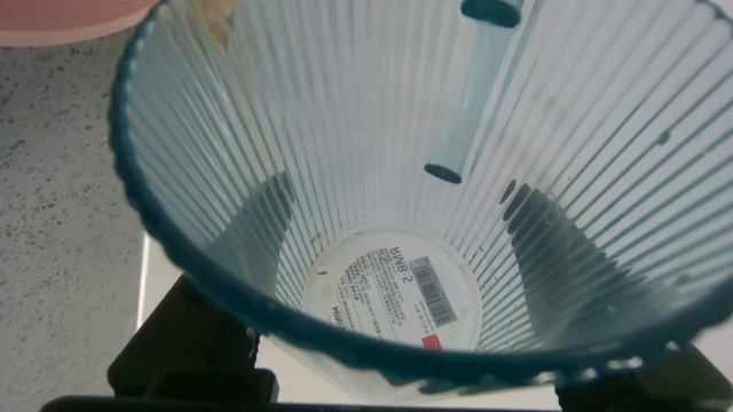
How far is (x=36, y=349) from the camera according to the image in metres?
0.237

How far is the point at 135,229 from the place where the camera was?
27.8 centimetres

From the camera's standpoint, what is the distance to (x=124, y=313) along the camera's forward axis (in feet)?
1.071

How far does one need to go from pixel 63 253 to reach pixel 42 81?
10.9 centimetres

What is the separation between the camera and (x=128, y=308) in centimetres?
32.8

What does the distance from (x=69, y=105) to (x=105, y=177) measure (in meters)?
0.058

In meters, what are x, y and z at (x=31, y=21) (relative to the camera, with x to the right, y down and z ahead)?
(-0.069, -0.039, 0.077)

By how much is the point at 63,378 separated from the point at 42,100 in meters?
0.235

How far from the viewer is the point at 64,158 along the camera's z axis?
0.606ft

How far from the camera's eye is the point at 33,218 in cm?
18.5

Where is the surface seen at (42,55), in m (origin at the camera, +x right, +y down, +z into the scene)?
(-0.131, -0.063, 0.150)

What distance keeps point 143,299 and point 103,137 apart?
0.642 ft

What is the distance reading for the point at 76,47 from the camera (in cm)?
16.2

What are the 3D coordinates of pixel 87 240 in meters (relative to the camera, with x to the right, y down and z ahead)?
(-0.174, 0.019, 0.232)

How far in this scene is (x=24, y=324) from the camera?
0.216 m

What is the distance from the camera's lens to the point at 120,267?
28.3cm
